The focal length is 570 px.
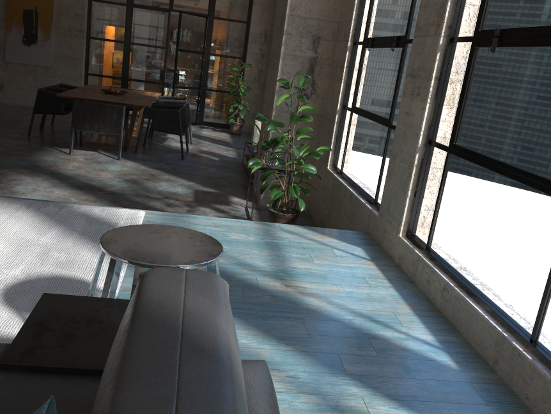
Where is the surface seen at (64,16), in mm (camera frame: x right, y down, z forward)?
(-4328, -3887, 11548)

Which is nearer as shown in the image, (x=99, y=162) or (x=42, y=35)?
(x=99, y=162)

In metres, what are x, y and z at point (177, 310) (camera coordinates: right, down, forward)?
(-0.19, 0.20, 1.09)

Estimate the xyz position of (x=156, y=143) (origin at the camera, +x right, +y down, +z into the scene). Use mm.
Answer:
(-2015, -1074, 9591)

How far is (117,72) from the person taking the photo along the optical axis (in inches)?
480

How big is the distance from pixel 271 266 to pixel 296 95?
331cm

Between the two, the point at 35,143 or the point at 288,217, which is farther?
the point at 35,143

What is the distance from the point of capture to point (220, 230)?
3908 millimetres

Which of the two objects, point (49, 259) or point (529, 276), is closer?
point (529, 276)

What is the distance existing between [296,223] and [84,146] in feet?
13.4

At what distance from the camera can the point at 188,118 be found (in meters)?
9.65

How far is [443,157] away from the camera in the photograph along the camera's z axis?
11.2 ft

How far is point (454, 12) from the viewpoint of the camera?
342 centimetres

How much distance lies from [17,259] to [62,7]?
33.0 feet

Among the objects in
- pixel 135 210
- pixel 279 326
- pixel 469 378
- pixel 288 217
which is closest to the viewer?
pixel 469 378

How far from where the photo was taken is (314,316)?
2786 millimetres

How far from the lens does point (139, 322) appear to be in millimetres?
1045

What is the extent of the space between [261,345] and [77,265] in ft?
3.75

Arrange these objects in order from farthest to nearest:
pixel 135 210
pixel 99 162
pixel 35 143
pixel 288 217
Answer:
pixel 35 143, pixel 99 162, pixel 288 217, pixel 135 210

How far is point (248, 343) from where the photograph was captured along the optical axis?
7.95 feet

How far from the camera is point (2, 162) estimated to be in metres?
6.81

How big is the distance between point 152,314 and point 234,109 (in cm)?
1088

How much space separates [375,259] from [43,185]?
3.96 meters
